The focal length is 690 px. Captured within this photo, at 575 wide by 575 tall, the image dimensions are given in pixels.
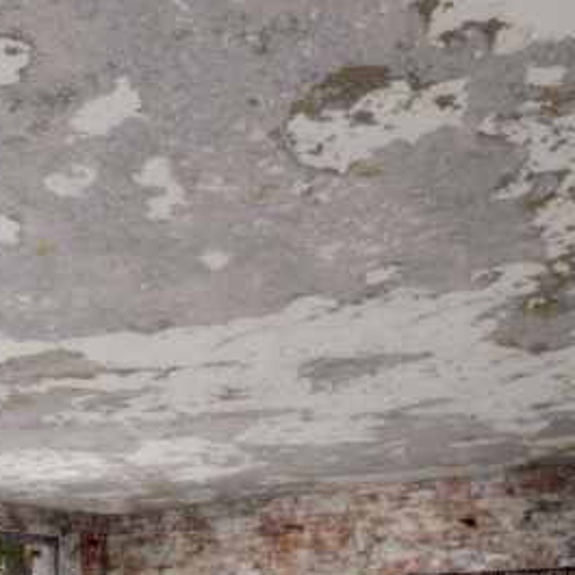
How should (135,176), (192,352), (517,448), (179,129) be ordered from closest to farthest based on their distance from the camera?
(179,129), (135,176), (192,352), (517,448)

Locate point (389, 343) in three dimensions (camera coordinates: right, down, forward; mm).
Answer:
(491, 304, 3530)

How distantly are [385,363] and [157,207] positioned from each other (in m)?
1.96

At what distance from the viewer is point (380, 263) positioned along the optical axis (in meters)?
2.72

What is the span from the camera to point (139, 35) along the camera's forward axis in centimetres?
160

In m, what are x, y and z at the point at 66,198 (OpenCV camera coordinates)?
(-0.68, -0.26, 2.11)

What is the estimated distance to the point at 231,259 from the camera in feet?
8.42

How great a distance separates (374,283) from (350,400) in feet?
5.64

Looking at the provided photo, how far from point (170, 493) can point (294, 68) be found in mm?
6415

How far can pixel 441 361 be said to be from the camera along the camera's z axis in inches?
152

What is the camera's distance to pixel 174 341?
325 cm

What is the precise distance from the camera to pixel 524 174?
7.45ft

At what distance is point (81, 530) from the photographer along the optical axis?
316 inches

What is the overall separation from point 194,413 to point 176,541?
4554 millimetres

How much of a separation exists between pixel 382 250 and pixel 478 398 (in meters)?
2.34

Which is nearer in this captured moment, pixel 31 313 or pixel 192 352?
pixel 31 313

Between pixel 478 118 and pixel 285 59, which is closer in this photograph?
pixel 285 59

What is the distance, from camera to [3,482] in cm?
614

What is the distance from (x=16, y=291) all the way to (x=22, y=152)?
0.89 m

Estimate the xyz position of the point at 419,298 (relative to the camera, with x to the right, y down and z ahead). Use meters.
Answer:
(0.54, 0.07, 3.05)

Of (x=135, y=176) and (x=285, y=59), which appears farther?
(x=135, y=176)

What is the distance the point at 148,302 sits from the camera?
2834mm

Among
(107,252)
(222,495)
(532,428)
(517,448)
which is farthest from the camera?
(222,495)
